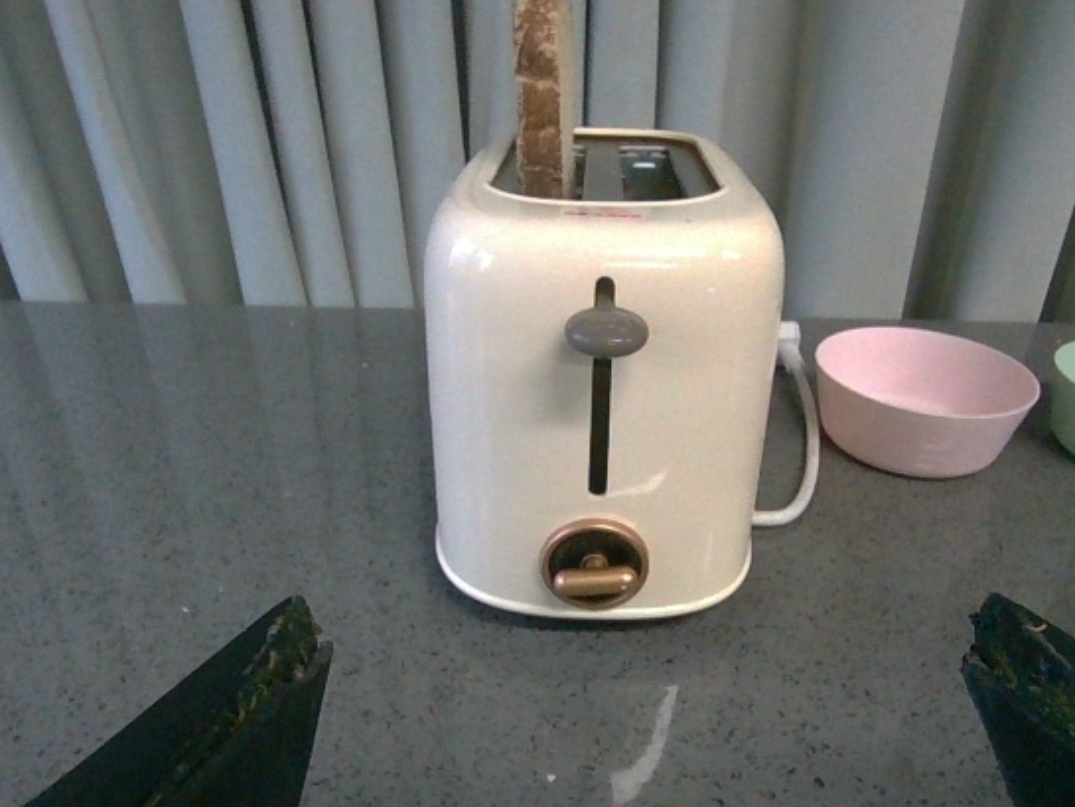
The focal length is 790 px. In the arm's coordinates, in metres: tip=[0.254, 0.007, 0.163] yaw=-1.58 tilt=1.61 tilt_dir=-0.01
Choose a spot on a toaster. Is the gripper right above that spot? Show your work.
Toaster: pixel (604, 322)
Going straight down, the gripper lands: below the image
Gap right in the image ≈ 0.004 m
Gap up in the image ≈ 0.134 m
Image right, in the arm's axes = (cos(yaw), sin(yaw)) = (cos(-1.58), sin(-1.58)) = (-0.009, -1.000)
Image up, in the arm's axes = (-sin(yaw), cos(yaw)) = (1.000, -0.009)
Move = gap right * image right + gap up * image up = 0.004 * (-0.009, -1.000) + 0.134 * (1.000, -0.009) = (0.134, -0.005) m
New position = tip + move = (0.254, 0.007) + (0.134, -0.005) = (0.388, 0.002) m
Distance to move = sqrt(0.134^2 + (-0.005)^2) = 0.134 m
Lined up (within 0.02 m)? 0.134 >= 0.02, so no
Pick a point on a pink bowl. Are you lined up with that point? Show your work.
Pink bowl: pixel (920, 425)
Going straight down, the gripper lands: below the image
Gap right in the image ≈ 0.175 m
Gap up in the image ≈ 0.273 m
Image right, in the arm's axes = (cos(yaw), sin(yaw)) = (cos(-1.58), sin(-1.58)) = (-0.009, -1.000)
Image up, in the arm's axes = (-sin(yaw), cos(yaw)) = (1.000, -0.009)
Move = gap right * image right + gap up * image up = 0.175 * (-0.009, -1.000) + 0.273 * (1.000, -0.009) = (0.271, -0.177) m
New position = tip + move = (0.254, 0.007) + (0.271, -0.177) = (0.525, -0.170) m
Distance to move = sqrt(0.271^2 + (-0.177)^2) = 0.324 m
Lined up (within 0.02 m)? 0.324 >= 0.02, so no
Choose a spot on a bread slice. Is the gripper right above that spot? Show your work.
Bread slice: pixel (543, 4)
Going straight down, the gripper lands: below the image
Gap right in the image ≈ -0.018 m
Gap up in the image ≈ 0.250 m
Image right, in the arm's axes = (cos(yaw), sin(yaw)) = (cos(-1.58), sin(-1.58)) = (-0.009, -1.000)
Image up, in the arm's axes = (-sin(yaw), cos(yaw)) = (1.000, -0.009)
Move = gap right * image right + gap up * image up = -0.018 * (-0.009, -1.000) + 0.250 * (1.000, -0.009) = (0.250, 0.016) m
New position = tip + move = (0.254, 0.007) + (0.250, 0.016) = (0.504, 0.023) m
Distance to move = sqrt(0.250^2 + 0.016^2) = 0.251 m
Lined up (within 0.02 m)? 0.251 >= 0.02, so no
